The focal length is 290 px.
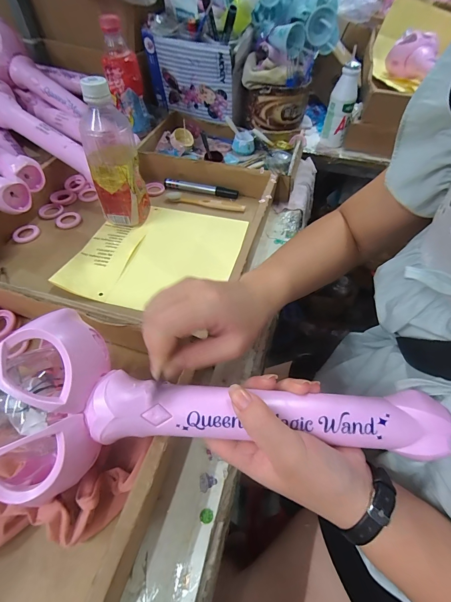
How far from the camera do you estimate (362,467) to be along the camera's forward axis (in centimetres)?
20.7

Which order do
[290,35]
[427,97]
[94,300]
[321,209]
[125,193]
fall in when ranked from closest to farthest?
[427,97], [94,300], [125,193], [290,35], [321,209]

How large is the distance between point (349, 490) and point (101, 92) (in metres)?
0.448

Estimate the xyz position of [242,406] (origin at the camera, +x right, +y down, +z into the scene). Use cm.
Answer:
(1.2, 7.3, 20.2)

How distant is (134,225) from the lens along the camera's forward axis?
0.457m

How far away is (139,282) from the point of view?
39.0cm

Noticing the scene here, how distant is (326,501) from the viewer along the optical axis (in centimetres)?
18.7

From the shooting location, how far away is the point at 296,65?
542mm

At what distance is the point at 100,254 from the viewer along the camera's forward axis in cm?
42.0

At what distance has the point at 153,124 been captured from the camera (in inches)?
24.17

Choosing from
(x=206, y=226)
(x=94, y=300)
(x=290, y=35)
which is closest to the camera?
(x=94, y=300)

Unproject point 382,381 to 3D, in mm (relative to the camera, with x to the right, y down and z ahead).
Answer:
(166, 85, 308)

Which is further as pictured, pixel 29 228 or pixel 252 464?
pixel 29 228

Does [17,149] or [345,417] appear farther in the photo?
[17,149]

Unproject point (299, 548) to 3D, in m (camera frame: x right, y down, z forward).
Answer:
(0.092, 0.306, 0.361)

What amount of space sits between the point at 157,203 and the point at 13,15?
455mm

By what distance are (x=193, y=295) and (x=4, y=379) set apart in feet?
0.435

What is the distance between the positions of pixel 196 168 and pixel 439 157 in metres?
0.387

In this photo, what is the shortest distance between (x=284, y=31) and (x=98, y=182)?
0.434 metres

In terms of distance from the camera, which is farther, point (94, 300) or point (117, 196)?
point (117, 196)

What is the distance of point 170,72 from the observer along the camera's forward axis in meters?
0.571

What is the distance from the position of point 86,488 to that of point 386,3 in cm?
162.7

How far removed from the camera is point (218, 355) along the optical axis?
22.4 centimetres
